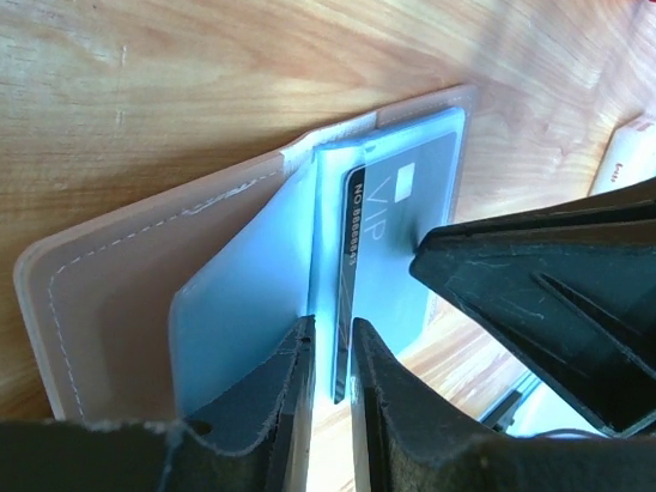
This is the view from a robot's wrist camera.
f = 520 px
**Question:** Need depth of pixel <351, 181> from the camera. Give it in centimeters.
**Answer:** 13.2 cm

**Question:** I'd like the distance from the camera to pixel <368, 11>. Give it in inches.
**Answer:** 5.1 in

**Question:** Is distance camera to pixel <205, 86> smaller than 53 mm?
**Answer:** no

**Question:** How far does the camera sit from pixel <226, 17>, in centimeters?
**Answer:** 9.9 cm

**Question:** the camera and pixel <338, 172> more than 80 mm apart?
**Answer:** yes

